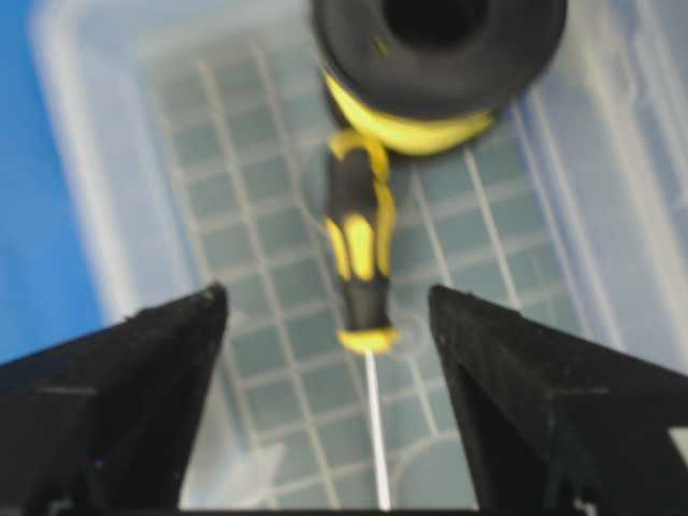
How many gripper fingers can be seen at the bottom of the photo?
Two
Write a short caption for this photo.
Gripper above a screwdriver in a plastic bin
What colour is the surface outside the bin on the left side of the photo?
Blue
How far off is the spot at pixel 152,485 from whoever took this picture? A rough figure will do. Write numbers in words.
Twelve centimetres.
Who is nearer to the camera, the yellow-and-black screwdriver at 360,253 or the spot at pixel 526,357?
The spot at pixel 526,357.
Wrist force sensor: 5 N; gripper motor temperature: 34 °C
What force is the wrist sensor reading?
The wrist force sensor reads 5 N.
